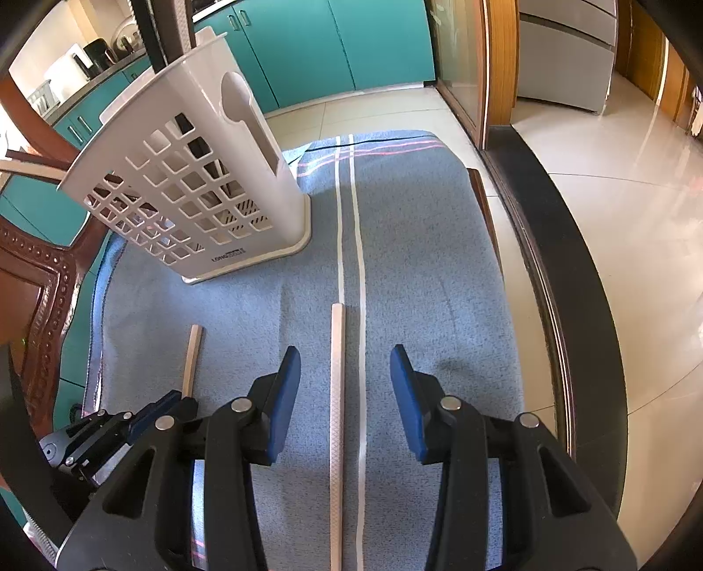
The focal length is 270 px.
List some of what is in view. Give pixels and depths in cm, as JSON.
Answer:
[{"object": "basket", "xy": [197, 183], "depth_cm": 13.3}, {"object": "wooden chopstick", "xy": [193, 356], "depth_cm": 17.9}]

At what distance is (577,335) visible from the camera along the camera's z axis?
18.20 inches

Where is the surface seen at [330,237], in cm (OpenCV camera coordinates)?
(-1.2, -3.5, 19.1)

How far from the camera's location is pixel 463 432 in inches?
2.49

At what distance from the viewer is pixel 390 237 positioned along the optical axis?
0.173 m

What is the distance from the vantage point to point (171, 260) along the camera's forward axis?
194mm

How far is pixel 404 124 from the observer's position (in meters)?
0.962

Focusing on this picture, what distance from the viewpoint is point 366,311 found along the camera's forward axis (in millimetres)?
158

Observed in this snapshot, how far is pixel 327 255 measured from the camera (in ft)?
0.604

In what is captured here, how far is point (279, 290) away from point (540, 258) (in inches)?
26.41

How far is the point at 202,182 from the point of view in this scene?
133mm

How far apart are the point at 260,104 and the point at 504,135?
3.989 ft

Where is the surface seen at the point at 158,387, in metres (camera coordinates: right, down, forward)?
(-0.162, 0.087, 0.179)

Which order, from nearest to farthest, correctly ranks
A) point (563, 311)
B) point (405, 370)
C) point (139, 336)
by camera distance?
point (405, 370)
point (139, 336)
point (563, 311)

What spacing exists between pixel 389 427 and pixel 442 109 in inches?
50.03

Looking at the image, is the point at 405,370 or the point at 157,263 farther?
the point at 157,263

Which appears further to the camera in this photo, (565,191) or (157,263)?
(565,191)

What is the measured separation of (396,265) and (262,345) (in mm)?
100
